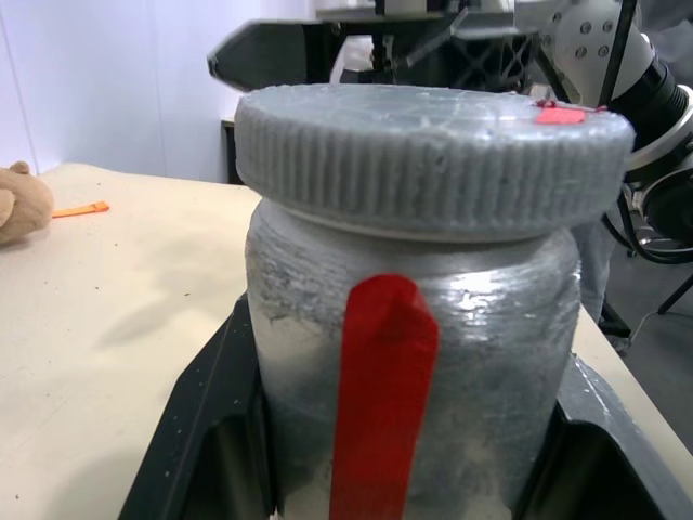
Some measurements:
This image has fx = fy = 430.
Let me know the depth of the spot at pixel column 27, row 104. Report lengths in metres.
0.617 m
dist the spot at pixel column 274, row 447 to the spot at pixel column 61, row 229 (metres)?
0.546 m
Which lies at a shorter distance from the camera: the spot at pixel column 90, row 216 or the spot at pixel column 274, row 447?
the spot at pixel column 274, row 447
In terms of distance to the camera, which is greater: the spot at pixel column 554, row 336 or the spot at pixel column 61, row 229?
the spot at pixel column 61, row 229
